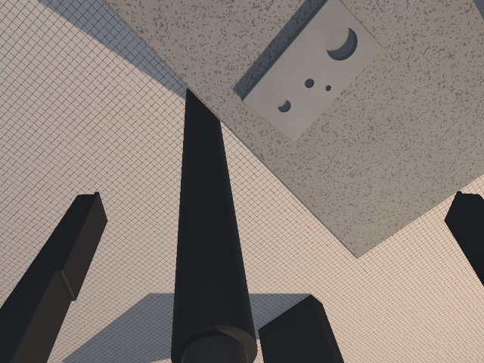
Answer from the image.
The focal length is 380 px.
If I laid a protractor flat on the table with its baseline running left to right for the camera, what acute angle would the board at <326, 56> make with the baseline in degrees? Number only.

50

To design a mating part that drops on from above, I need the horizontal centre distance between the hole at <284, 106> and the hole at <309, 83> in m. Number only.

0.023

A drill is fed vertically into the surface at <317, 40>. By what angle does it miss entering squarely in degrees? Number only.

0

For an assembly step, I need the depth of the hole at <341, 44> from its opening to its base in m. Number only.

0.007

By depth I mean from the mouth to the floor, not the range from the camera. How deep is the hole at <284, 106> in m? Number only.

0.004

